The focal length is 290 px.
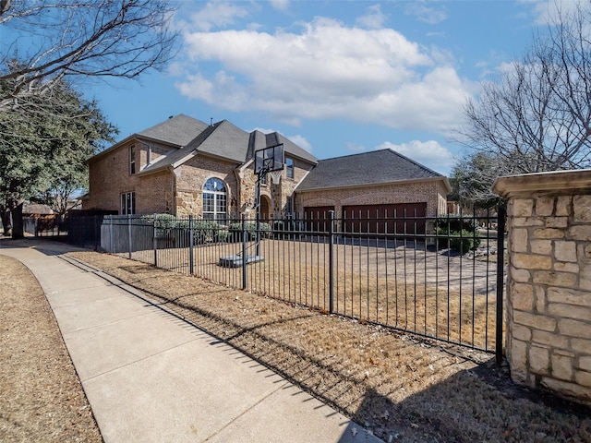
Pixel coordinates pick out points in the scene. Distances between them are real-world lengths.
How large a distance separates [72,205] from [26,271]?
1381 inches

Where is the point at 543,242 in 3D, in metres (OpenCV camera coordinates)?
(2.31, 0.19, 2.68)

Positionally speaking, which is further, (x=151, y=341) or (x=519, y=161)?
(x=519, y=161)

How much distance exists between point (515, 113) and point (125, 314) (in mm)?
10984

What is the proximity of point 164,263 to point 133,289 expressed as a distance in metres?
2.95

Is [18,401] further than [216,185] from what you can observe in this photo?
No

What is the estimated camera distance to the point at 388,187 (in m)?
16.9

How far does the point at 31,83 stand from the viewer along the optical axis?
6957 mm

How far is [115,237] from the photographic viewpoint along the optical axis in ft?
41.3

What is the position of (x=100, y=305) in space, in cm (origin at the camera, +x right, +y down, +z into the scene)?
(-366, 158, 538)

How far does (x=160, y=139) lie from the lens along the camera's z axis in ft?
57.6

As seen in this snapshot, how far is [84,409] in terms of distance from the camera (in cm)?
256

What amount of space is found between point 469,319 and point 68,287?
27.6 feet

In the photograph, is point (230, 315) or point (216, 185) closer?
point (230, 315)

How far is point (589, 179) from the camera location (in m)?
2.38

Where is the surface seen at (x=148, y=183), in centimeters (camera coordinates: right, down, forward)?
(-875, -228, 1703)

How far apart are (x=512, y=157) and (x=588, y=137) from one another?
1640 mm

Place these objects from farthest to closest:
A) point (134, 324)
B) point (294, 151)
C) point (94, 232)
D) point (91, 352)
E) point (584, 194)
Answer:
1. point (294, 151)
2. point (94, 232)
3. point (134, 324)
4. point (91, 352)
5. point (584, 194)

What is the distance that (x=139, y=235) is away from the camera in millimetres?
12305

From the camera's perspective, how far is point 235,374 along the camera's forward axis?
3066 mm

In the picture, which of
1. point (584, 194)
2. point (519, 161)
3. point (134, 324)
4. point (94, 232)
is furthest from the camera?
point (94, 232)

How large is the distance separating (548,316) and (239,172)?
1651 cm

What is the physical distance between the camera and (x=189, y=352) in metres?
3.56
